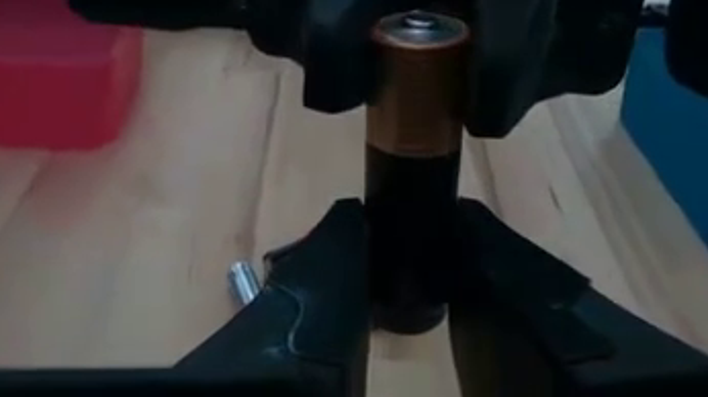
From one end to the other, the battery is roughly 4.7cm.
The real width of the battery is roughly 1.2cm.
